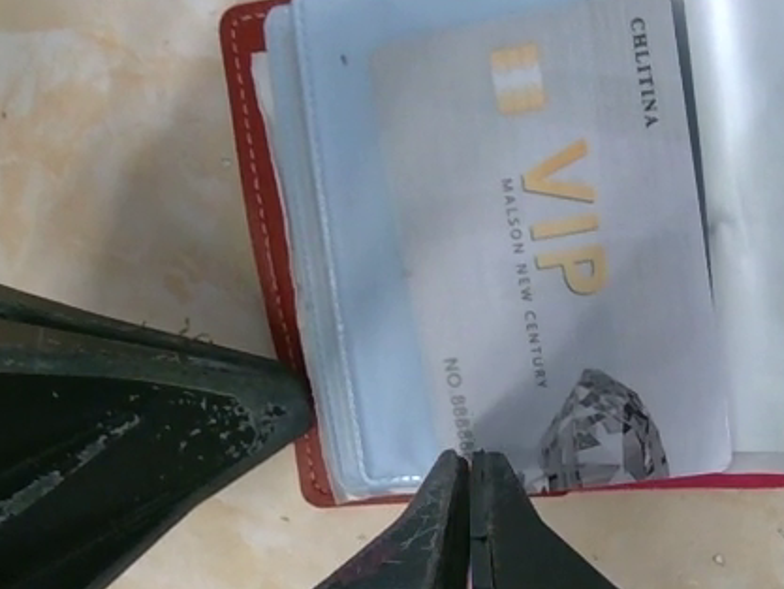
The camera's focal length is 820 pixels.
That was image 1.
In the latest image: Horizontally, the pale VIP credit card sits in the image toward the right.
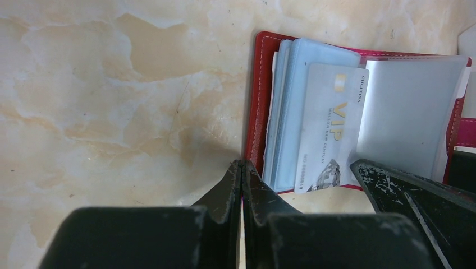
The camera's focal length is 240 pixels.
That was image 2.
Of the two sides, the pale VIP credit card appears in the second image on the right.
